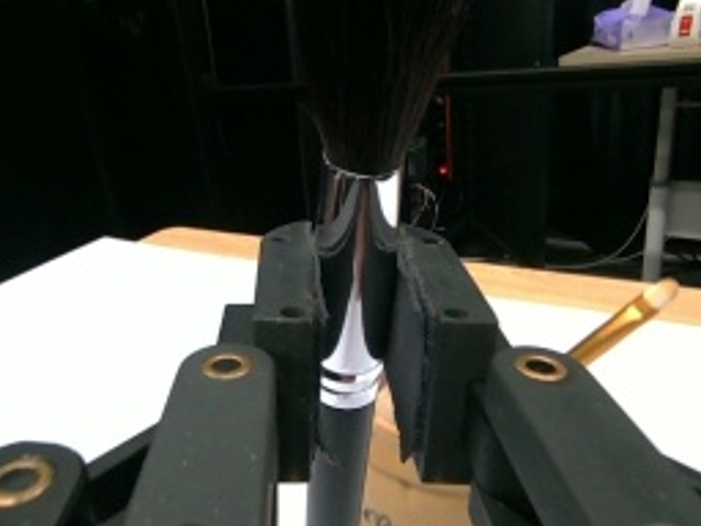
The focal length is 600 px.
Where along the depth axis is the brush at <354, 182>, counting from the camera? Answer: about 3.5in
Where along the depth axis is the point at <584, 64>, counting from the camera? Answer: about 42.7in
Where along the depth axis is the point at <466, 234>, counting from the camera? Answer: about 80.8in
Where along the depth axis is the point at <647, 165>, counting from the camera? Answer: about 64.5in
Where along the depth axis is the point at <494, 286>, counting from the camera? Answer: about 19.1in
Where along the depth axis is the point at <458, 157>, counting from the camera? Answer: about 81.6in
